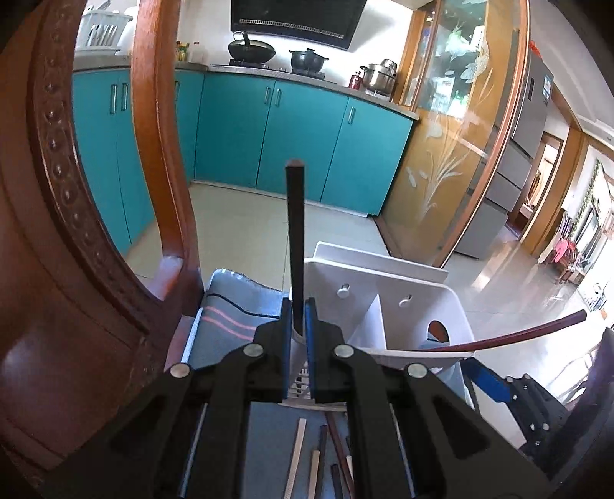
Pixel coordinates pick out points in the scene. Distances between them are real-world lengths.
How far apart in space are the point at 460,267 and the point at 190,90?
213.2 cm

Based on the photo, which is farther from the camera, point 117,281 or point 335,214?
point 335,214

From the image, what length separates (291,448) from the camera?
0.179m

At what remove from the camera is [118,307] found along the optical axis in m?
0.125

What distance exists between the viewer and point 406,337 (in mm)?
214

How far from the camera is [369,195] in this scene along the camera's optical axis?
155.4 cm

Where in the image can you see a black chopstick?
(295,230)

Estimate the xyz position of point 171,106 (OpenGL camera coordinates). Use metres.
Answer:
(-0.109, 0.124, -0.159)

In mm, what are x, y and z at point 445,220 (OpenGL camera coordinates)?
(672, 127, -908)

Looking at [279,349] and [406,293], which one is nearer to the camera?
[279,349]

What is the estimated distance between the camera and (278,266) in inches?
42.76

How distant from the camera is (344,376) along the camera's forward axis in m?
0.072

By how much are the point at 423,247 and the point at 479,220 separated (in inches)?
33.90

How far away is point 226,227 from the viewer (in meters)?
1.221

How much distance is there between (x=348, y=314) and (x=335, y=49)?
1982 mm

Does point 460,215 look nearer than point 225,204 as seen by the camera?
Yes

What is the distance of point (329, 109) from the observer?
1.213 meters

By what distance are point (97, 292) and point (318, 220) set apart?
1414 mm
